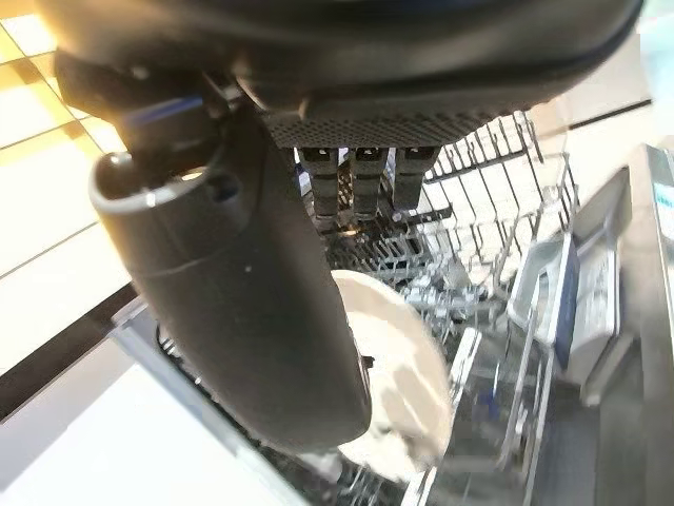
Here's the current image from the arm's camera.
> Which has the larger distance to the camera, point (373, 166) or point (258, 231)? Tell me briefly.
Farther: point (373, 166)
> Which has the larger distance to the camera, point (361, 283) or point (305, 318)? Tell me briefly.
Farther: point (361, 283)
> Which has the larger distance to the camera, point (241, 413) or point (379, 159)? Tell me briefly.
Farther: point (379, 159)
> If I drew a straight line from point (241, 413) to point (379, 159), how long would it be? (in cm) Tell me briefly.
That's roughly 10.8 cm.
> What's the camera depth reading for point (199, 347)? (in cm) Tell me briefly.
About 6.2 cm from the camera.
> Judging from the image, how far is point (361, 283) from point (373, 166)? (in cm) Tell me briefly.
About 15.2 cm apart.
